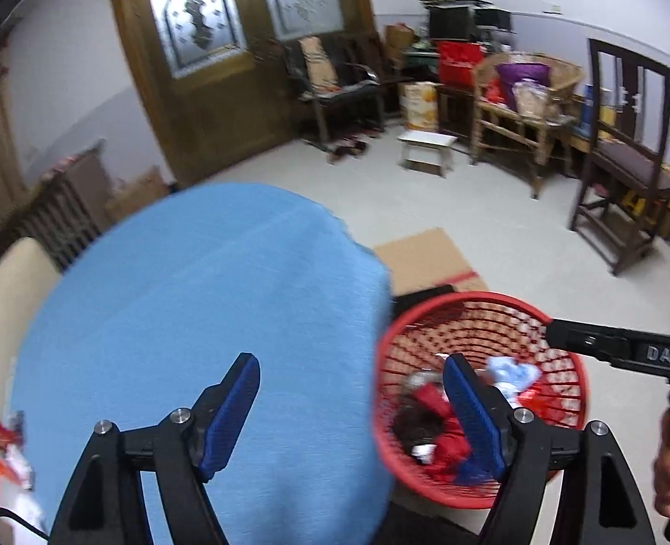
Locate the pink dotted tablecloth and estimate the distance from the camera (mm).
I can't see the pink dotted tablecloth here.
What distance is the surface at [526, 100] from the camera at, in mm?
1041 mm
